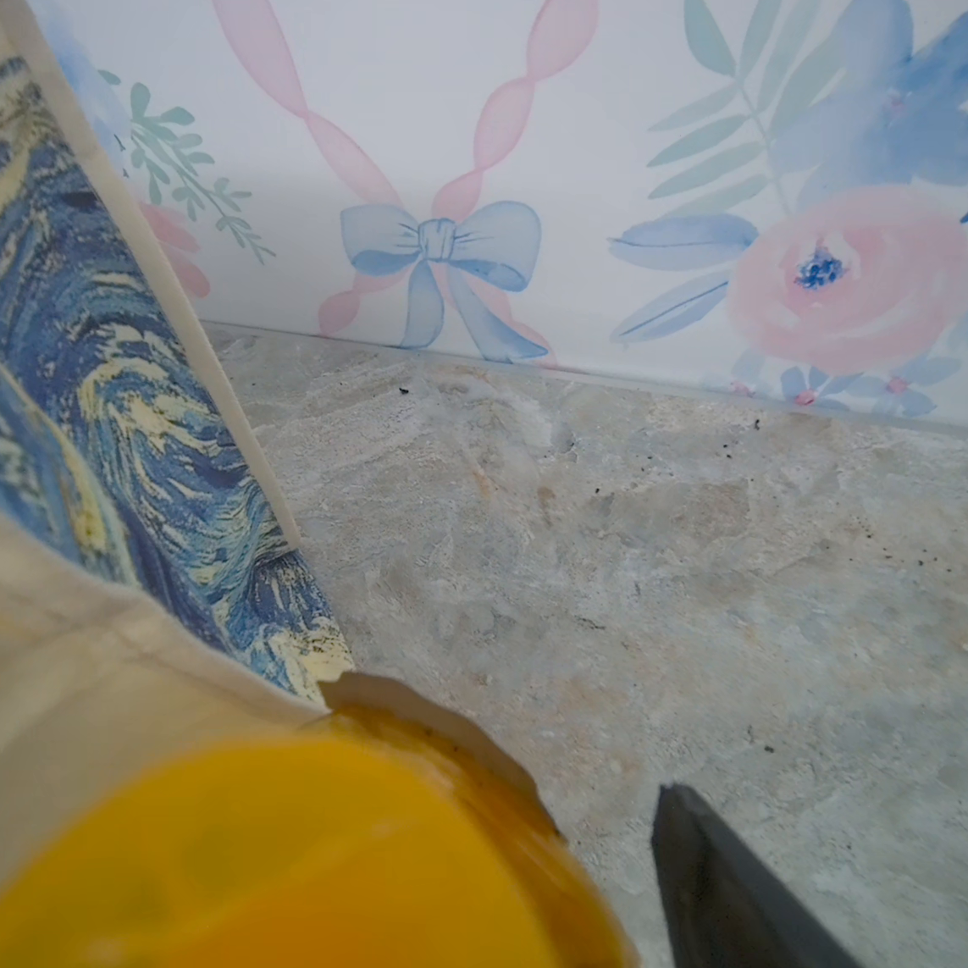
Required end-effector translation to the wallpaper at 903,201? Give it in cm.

Right 25.6 centimetres, up 8.2 centimetres and forward 30.5 centimetres.

